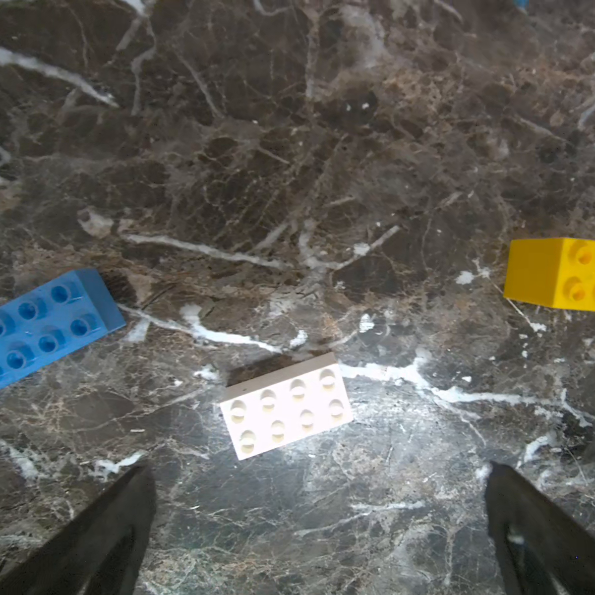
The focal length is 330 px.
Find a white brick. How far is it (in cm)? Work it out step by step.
Pixel: (286, 403)
Endpoints: (226, 426), (345, 386)
Apparent span = √((345 - 226)² + (426 - 386)²) = 126 px
Actual span ≈ 6.4 cm
Distance = focal length × actual span / apparent span = 330 × 6.4 / 126 = 16.8 cm
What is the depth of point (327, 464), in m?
0.201
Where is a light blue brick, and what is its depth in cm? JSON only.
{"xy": [34, 329], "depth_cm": 15.6}
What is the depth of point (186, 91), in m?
0.166
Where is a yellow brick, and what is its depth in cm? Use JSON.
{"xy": [565, 273], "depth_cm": 15.7}
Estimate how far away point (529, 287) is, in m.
0.176
